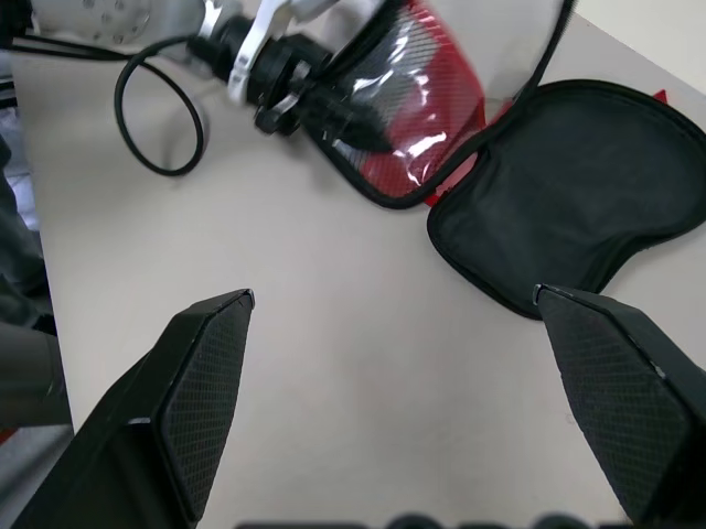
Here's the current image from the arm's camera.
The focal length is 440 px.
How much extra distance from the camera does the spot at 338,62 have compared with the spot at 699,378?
22.2 centimeters
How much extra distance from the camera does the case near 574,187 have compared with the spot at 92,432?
26.0 centimeters
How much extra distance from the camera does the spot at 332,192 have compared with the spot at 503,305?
4.3 centimeters
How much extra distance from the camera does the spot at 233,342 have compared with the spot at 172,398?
2.9 centimeters
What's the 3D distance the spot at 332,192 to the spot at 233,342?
23.2 centimeters
